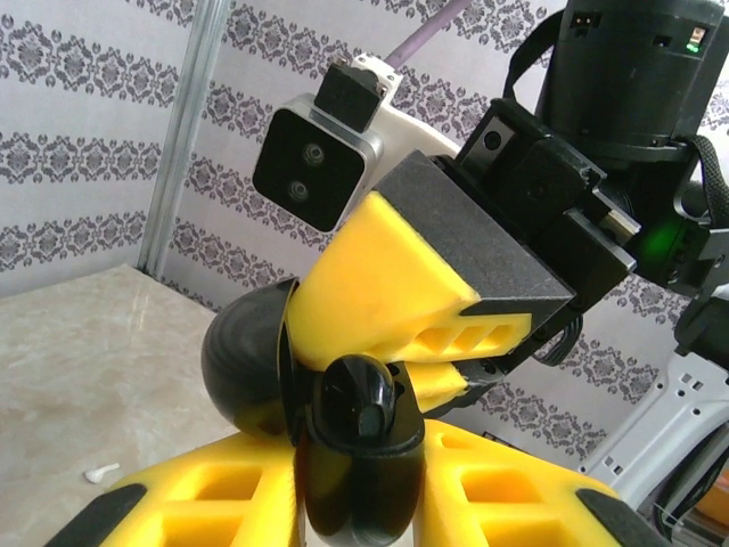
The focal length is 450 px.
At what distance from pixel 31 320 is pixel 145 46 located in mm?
444

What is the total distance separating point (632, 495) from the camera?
0.404 metres

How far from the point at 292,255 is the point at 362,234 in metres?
0.750

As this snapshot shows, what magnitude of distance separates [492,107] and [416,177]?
5.5 centimetres

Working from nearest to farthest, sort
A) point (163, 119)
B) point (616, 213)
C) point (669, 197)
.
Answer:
point (616, 213), point (669, 197), point (163, 119)

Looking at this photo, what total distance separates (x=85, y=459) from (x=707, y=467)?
0.846m

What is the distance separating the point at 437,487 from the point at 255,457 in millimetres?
29

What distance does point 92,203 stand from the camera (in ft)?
2.410

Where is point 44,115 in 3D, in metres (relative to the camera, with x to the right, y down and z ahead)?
(-0.419, -0.217, 0.596)

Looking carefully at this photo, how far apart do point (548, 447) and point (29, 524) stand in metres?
0.731

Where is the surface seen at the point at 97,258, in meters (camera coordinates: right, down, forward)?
(-0.465, -0.034, 0.797)

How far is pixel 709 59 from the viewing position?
177mm

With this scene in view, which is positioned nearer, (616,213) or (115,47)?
(616,213)

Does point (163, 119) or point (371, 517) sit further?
point (163, 119)

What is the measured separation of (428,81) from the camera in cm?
69.3

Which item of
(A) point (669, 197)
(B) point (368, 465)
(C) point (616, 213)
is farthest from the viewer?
(A) point (669, 197)

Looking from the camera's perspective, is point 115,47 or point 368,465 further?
point 115,47

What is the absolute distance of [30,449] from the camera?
17.75 inches

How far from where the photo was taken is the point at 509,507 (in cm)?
6.0

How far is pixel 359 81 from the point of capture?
0.167 metres

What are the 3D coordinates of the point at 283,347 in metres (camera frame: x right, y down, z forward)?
(-0.013, 0.013, 0.082)

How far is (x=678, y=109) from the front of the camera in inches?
6.86

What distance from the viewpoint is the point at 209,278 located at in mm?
901
